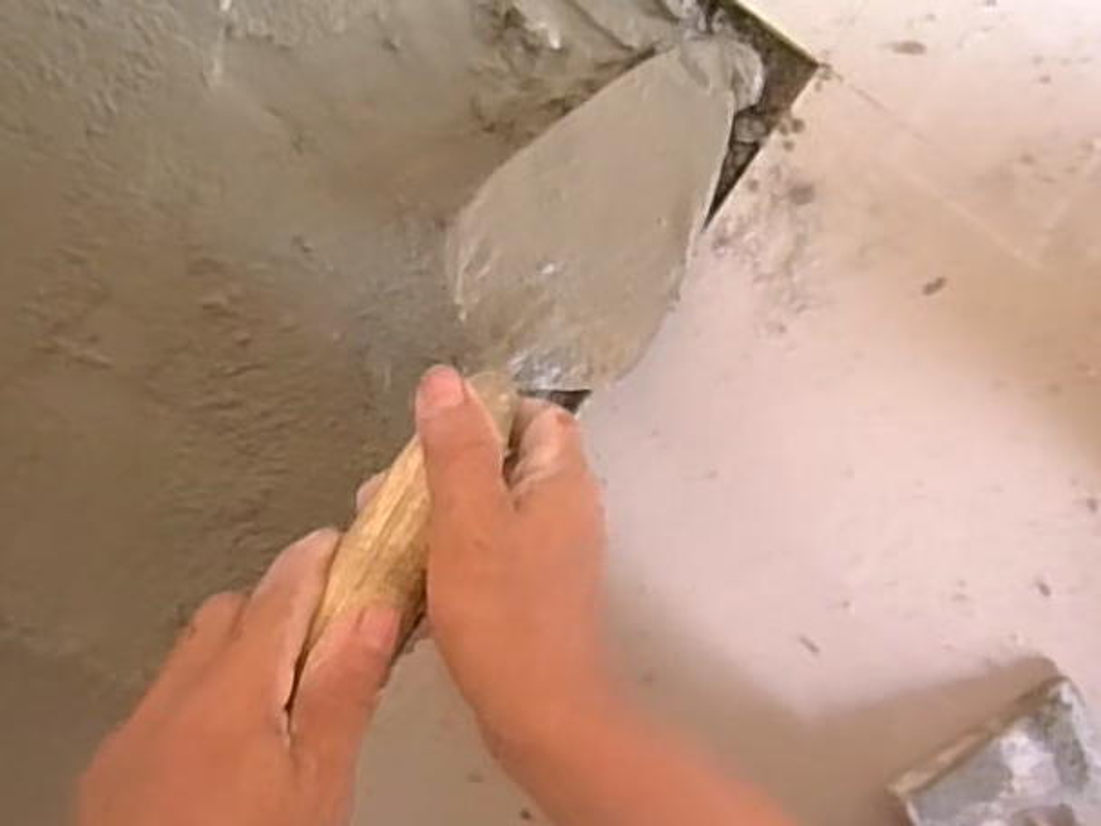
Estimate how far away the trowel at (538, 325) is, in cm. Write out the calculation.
Opposite edges: (712, 43), (298, 681)
Real span: about 28.7 cm
Apparent span = sqrt((712 - 298)^2 + (681 - 43)^2) = 761 px
Focal length: about 1060 px
Depth = focal length * real span / apparent span = 1060 * 28.7 / 761 = 40.0 cm
